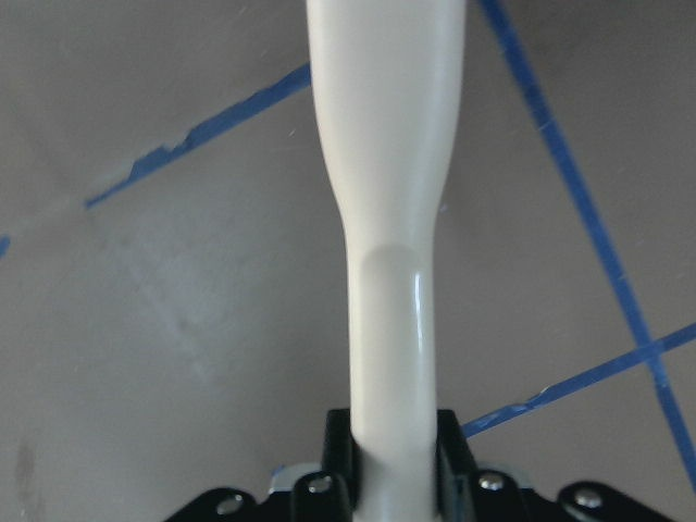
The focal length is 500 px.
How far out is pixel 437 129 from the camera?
0.420 ft

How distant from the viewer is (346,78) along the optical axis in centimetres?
12.5

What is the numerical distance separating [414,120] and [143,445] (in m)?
0.30

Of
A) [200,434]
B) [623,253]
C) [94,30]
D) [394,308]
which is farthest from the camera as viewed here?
[200,434]

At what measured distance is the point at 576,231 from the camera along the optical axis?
0.29 metres

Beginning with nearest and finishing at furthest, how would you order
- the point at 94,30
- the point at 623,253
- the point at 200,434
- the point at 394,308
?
the point at 394,308 → the point at 94,30 → the point at 623,253 → the point at 200,434

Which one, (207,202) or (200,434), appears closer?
(207,202)

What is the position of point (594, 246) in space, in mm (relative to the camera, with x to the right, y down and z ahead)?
(140, -10, 290)

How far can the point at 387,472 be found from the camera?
0.439 feet

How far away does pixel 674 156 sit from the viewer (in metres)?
0.28

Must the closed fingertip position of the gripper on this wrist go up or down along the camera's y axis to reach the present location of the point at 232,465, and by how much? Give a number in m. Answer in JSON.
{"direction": "down", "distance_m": 0.076}

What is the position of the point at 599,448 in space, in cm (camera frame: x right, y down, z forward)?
(16.1, 12.0, 32.6)

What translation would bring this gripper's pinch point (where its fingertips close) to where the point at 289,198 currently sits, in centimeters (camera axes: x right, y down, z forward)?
(-4.7, -9.4, 12.4)

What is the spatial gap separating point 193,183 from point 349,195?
0.18m

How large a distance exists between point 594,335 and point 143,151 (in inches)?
11.15

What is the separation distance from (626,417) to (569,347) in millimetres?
64

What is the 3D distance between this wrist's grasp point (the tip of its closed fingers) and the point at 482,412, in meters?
0.18

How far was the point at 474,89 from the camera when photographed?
0.27 meters

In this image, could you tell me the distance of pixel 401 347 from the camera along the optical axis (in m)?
0.13

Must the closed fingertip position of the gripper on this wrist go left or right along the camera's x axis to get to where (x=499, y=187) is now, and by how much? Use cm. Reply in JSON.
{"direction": "right", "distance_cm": 7.0}

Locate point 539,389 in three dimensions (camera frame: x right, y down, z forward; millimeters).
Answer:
(118, 79, 315)

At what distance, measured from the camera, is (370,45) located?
0.12 meters

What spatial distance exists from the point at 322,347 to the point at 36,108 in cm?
20.8

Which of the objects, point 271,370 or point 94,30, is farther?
point 271,370

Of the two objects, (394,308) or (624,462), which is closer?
(394,308)

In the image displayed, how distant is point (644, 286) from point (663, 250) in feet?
0.08

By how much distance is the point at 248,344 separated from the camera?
30.8cm
